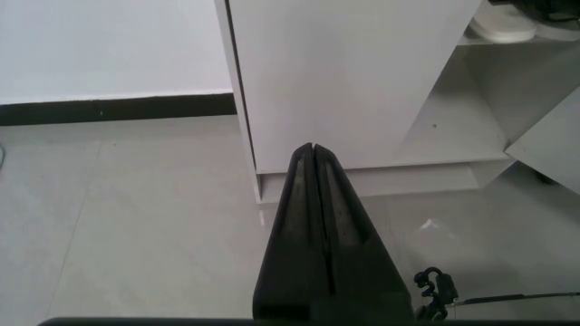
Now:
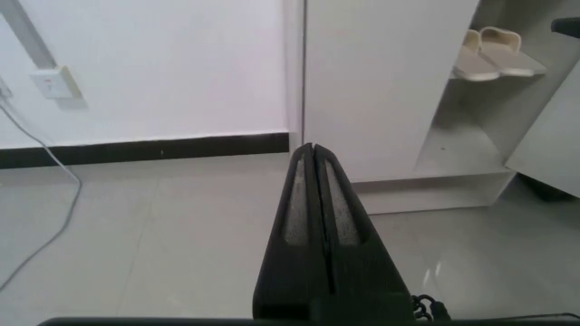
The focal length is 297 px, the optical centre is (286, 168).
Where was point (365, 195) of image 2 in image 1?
hidden
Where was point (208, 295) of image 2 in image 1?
[147, 292]
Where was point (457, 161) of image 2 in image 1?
[449, 144]
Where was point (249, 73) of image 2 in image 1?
[193, 18]
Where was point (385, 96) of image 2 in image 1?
[356, 71]
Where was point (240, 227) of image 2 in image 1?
[189, 210]
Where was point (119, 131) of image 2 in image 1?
[41, 88]
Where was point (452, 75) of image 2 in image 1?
[457, 37]
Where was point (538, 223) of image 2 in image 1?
[533, 213]
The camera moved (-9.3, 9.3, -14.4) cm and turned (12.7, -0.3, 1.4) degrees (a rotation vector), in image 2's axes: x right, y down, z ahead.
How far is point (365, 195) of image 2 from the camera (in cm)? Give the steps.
In image 1: hidden, so can't triangulate
Estimated depth ≈ 79.1 cm
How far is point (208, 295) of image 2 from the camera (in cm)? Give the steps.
In image 1: (147, 292)
Lens distortion: small
Without the rotation = (147, 292) rotated by (-12.7, 0.3, -1.4) degrees = (135, 382)
Parallax in y = 382 - 295 = 87 px
Pixels from centre = 382 - 168 = 214 px
Depth = (focal length * move down - pixels from centre * move ahead) / parallax = (297 * 9.3 - 214 * (-14.4)) / 87 = (2762.1 - (-3081.6)) / 87 = 5843.7 / 87 = 67.2 cm
